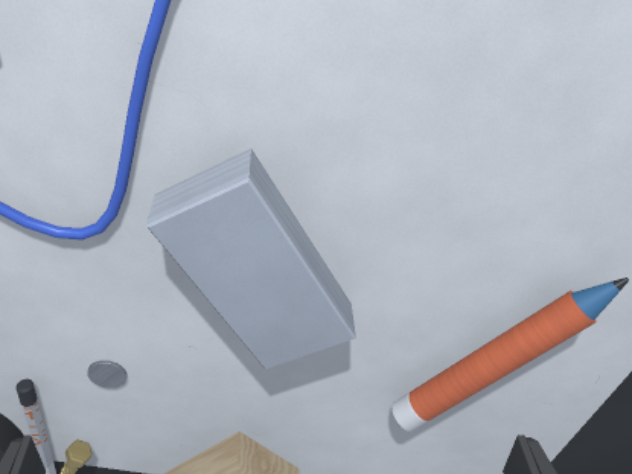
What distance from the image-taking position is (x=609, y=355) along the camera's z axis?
0.301m

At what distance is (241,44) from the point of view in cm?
19.5

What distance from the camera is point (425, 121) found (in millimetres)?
217

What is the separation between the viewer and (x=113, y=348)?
284mm

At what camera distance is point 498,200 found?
24.1 centimetres

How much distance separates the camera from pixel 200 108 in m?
0.209

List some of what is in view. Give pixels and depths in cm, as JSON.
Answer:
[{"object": "bolt", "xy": [75, 459], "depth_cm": 32.1}, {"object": "block", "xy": [253, 261], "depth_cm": 22.5}, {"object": "marker", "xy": [504, 354], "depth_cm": 27.7}, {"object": "coin", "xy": [107, 374], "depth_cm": 29.3}, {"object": "pencil", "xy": [41, 441], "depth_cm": 31.7}]

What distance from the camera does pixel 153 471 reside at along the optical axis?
35.2 cm

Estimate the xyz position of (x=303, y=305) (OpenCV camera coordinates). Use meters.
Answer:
(-0.006, 0.027, 0.241)

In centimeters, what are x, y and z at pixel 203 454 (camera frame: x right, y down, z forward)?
(-6.5, 12.4, 33.8)

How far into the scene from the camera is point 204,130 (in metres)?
0.214
